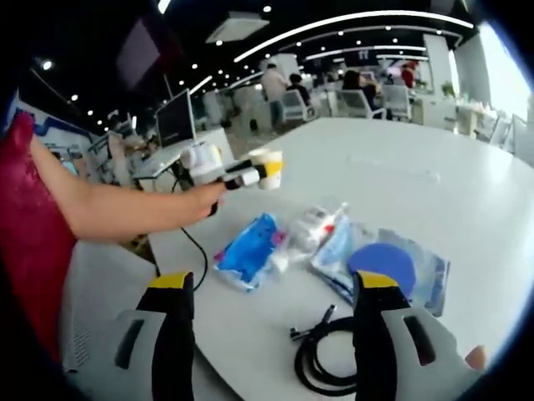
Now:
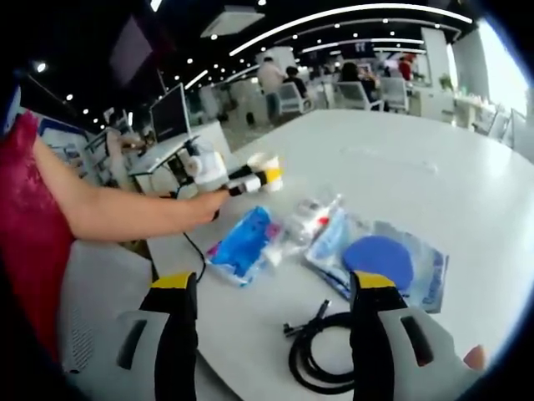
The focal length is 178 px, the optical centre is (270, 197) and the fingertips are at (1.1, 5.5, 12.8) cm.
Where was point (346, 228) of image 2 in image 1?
[351, 235]
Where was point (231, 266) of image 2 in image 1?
[238, 271]
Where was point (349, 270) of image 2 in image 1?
[353, 276]
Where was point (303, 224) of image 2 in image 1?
[309, 231]
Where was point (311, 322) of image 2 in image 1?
[317, 326]
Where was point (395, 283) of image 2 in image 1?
[398, 283]
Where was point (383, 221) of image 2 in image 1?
[387, 229]
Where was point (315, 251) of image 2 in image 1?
[321, 258]
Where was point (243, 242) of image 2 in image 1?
[249, 249]
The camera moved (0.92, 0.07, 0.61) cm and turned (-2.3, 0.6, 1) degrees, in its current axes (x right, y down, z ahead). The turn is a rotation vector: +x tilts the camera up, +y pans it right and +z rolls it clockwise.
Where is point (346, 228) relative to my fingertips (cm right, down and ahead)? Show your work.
In image 1: (351, 235)
Lens distortion: small
With the camera's turn undone = (351, 235) rotated by (2.3, -0.6, -1) degrees = (349, 226)
Shift in x = 349 - 346 = 3 px, too small to triangulate
Depth ~ 26.2 cm
Right of the camera ~ 12.1 cm
Down from the camera ~ 5.0 cm
From the fingertips = (right, down, depth) - fingertips = (12.1, 5.0, 26.2) - (1.1, 5.5, 12.8) = (11.0, -0.5, 13.4) cm
If I closed now, would that point be between the fingertips? no
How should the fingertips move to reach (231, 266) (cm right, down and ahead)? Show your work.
In image 1: (238, 271)
Lens distortion: small
With the camera's turn undone = (238, 271) rotated by (2.3, -0.6, -1) degrees = (238, 263)
Shift in x = 238 - 231 = 7 px, too small to triangulate
Depth ~ 25.8 cm
Right of the camera ~ -6.1 cm
Down from the camera ~ 10.8 cm
From the fingertips = (right, down, depth) - fingertips = (-6.1, 10.8, 25.8) - (1.1, 5.5, 12.8) = (-7.2, 5.3, 13.0) cm
If I closed now, would that point be between the fingertips? no
